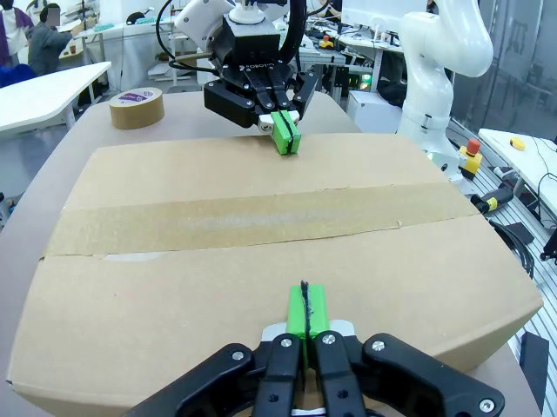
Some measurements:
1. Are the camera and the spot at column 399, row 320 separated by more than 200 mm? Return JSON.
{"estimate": false}
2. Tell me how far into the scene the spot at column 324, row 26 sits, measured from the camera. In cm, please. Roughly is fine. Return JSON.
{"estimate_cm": 241}
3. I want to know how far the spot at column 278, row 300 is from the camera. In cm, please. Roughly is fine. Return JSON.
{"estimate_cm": 17}
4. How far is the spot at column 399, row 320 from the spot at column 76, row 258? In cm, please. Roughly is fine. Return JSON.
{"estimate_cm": 21}
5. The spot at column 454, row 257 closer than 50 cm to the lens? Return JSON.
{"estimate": true}
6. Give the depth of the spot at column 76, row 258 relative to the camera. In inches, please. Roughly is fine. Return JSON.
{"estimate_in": 7}
